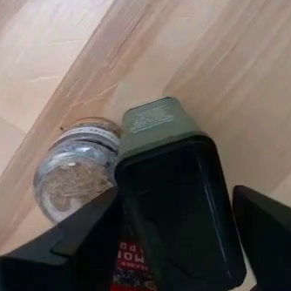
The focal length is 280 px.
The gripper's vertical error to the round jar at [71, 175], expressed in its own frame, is 0.4 inches up.
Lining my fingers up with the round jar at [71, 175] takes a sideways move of 1.6 inches to the left.
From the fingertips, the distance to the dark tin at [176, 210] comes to 0.9 inches.
